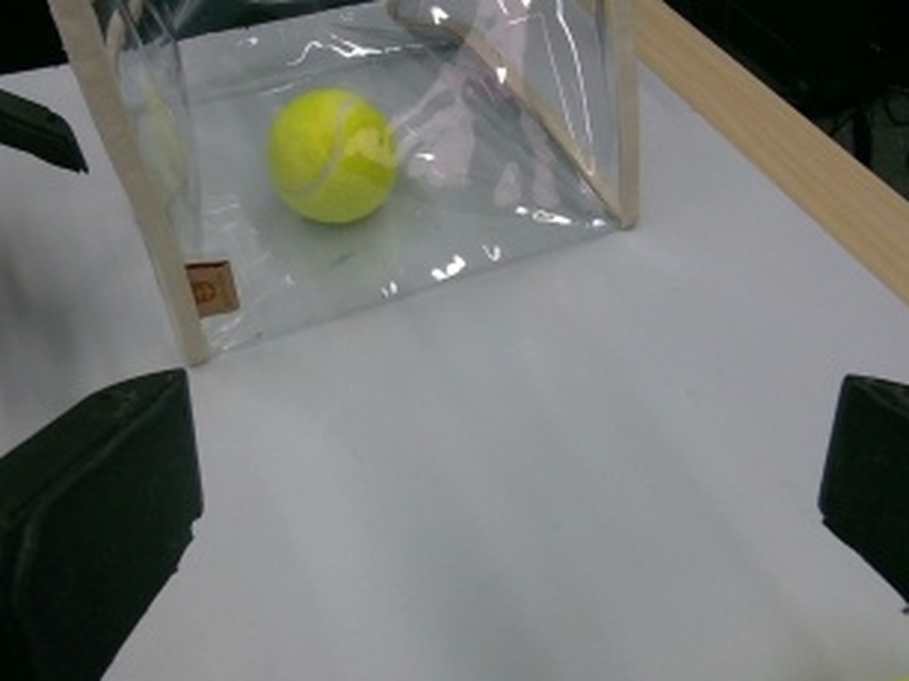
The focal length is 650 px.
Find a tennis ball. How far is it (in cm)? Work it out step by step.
Position in the image: (333, 140)
Endpoints: (333, 90), (333, 223)
Span in pixels = 223 − 90 = 133 px
Real span ≈ 6.4 cm
Distance from the camera = focal length × real span / span in pixels = 650 × 6.4 / 133 = 31.3 cm
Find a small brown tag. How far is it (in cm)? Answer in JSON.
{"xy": [208, 273], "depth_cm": 26.5}
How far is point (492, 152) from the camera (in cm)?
39.7
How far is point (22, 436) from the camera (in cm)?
27.6
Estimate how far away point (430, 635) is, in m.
0.24
